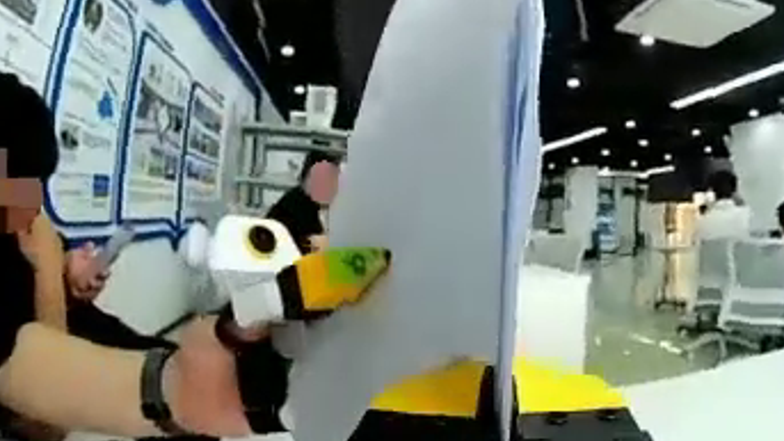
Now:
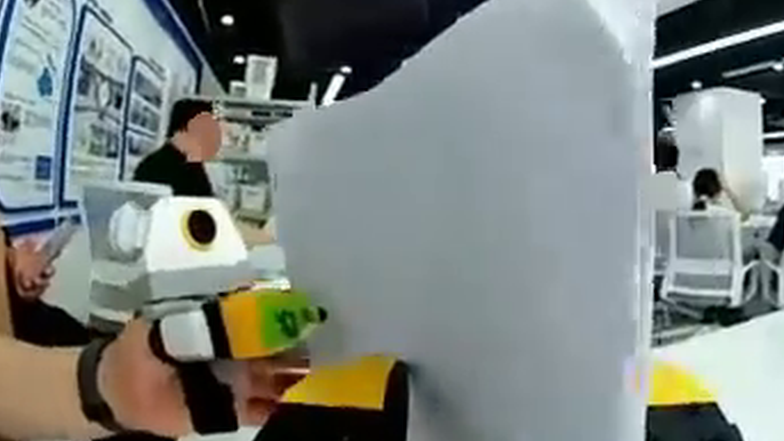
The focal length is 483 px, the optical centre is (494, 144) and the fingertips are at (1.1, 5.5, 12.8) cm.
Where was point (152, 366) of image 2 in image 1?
[215, 361]
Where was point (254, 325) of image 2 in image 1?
[325, 274]
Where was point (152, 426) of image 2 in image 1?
[208, 427]
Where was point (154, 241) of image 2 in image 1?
[217, 248]
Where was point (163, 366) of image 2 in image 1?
[226, 358]
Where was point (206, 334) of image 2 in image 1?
[277, 297]
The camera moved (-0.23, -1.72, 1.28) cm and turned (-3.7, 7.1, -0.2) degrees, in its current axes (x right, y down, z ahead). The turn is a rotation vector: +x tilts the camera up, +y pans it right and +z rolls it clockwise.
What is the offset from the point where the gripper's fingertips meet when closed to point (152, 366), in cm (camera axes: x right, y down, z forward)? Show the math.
Match in image 1: (215, 361)
Lens distortion: too large to triangulate
Estimated depth ≈ 20.7 cm
Right of the camera ≈ -20.0 cm
Down from the camera ≈ 13.0 cm
Offset = (right, down, depth) − fingertips = (-20.0, 13.0, 20.7) − (1.1, 5.5, 12.8) = (-21.1, 7.5, 7.9) cm
Would the fingertips close on that exact spot? no
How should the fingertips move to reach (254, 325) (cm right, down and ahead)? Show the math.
Match in image 1: (325, 274)
Lens distortion: too large to triangulate
Estimated depth ≈ 16.9 cm
Right of the camera ≈ -9.7 cm
Down from the camera ≈ 7.4 cm
Offset = (right, down, depth) − fingertips = (-9.7, 7.4, 16.9) − (1.1, 5.5, 12.8) = (-10.8, 1.9, 4.1) cm
Would the fingertips close on that exact spot? no
